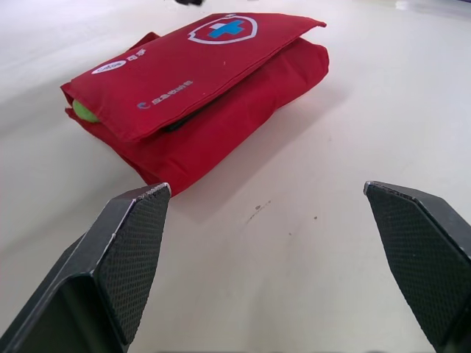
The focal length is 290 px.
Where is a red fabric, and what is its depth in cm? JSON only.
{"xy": [236, 97], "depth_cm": 20.4}
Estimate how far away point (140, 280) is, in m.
0.07
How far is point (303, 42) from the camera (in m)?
0.24
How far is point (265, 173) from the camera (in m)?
0.21
